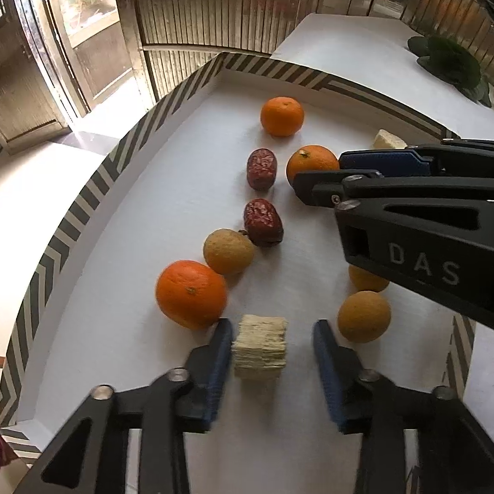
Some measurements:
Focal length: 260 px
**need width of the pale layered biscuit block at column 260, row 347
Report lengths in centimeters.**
2.1cm

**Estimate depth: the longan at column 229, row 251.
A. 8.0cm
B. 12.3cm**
B

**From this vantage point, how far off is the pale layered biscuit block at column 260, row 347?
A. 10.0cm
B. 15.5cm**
A

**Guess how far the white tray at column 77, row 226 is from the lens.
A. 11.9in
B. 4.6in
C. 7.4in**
B

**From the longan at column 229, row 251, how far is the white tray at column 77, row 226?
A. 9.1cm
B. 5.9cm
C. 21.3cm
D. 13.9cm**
A

